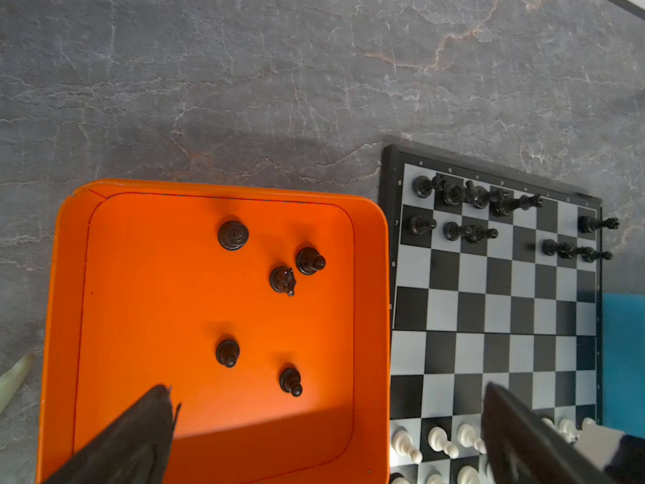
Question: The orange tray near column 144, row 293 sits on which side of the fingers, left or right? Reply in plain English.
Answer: I'm going with left.

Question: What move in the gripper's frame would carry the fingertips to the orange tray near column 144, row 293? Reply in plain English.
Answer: Shift 0.118 m to the left, 0.054 m down and 0.111 m forward.

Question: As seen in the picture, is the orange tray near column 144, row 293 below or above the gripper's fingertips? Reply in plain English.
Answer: The orange tray near column 144, row 293 appears above the gripper's fingertips in the picture.

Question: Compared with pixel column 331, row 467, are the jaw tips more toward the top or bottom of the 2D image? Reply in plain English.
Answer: The jaw tips are nearer the top of the 2D image than pixel column 331, row 467.

